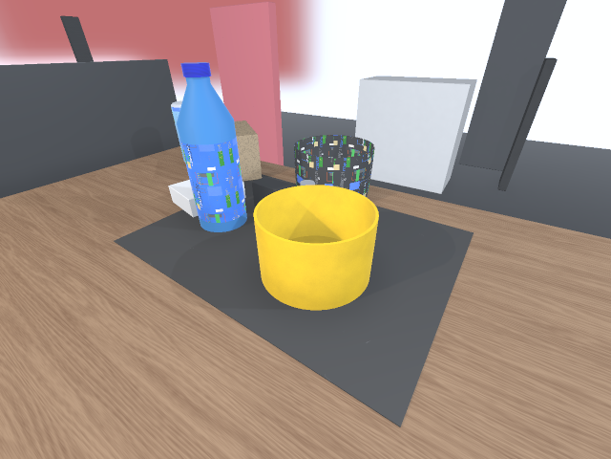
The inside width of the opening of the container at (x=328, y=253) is 4.6 inches.
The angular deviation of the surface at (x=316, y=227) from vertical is 0 deg.
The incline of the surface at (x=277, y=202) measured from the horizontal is 90 deg.
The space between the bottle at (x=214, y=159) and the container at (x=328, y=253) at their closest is 3.0 inches.
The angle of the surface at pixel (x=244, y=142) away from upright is 0 deg.
